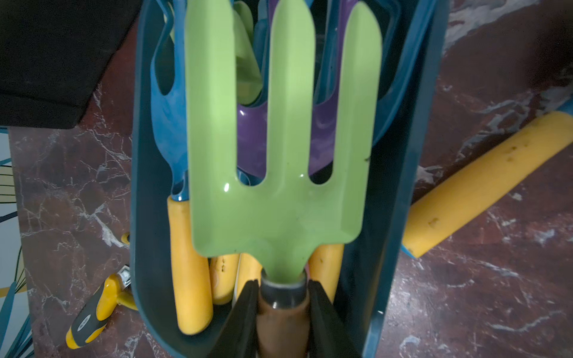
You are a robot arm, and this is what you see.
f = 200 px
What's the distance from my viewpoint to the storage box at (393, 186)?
0.093 m
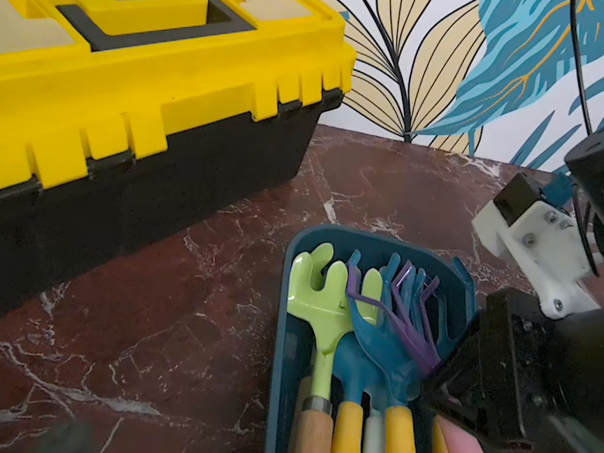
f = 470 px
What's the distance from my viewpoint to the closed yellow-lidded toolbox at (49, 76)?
0.240 m
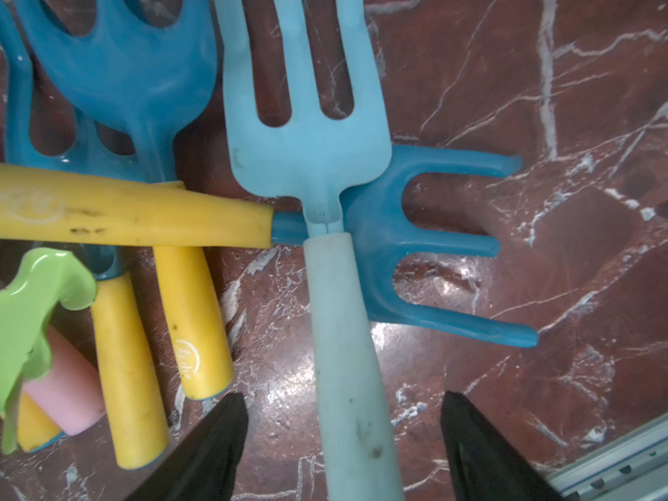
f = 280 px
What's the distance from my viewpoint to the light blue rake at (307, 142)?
0.112 m
